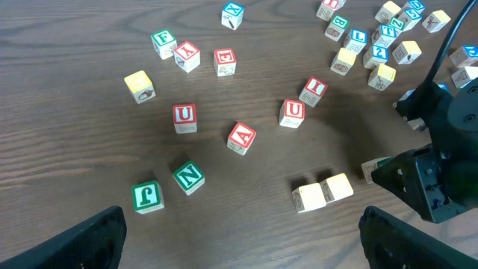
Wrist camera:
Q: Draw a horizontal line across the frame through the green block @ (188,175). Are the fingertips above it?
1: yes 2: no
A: 2
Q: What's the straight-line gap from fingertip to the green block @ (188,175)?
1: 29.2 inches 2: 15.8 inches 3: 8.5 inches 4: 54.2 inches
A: 3
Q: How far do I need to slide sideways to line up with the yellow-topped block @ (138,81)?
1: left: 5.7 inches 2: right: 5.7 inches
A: 1
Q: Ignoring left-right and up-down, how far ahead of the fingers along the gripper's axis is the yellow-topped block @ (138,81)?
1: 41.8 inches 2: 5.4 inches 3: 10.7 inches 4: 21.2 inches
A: 3
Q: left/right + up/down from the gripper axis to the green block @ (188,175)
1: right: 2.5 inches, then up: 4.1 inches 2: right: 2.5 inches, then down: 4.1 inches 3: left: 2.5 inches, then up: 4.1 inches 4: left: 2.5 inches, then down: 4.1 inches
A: 4
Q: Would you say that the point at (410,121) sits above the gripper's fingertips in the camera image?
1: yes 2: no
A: 1
